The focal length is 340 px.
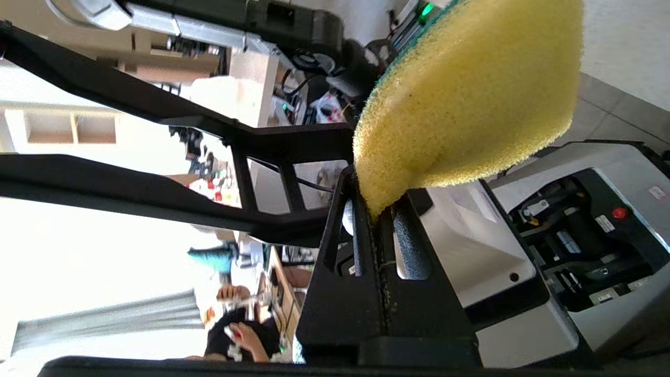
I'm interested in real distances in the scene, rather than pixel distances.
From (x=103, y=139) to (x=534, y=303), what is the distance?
4.185 meters

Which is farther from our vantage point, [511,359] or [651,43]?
[511,359]

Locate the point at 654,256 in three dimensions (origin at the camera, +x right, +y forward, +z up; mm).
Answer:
(730, 767, -154)

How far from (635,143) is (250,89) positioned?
1247mm

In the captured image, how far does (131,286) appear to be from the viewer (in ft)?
12.043

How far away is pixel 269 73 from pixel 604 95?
1.100m

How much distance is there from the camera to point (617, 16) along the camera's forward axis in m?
0.314

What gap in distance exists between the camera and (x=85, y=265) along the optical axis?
10.902 feet

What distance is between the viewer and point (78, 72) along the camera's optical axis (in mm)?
171

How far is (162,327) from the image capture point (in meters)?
3.766

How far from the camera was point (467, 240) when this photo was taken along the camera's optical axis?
0.274 m

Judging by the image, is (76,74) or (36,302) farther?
(36,302)

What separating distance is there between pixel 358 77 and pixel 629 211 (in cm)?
73.6

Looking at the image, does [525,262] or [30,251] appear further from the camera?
[30,251]

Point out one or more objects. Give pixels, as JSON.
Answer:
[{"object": "yellow sponge", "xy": [466, 99]}]

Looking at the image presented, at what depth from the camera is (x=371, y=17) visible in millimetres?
2013

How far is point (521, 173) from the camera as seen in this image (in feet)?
3.353

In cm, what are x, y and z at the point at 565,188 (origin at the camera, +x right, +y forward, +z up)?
(64.0, 93.7, 0.1)
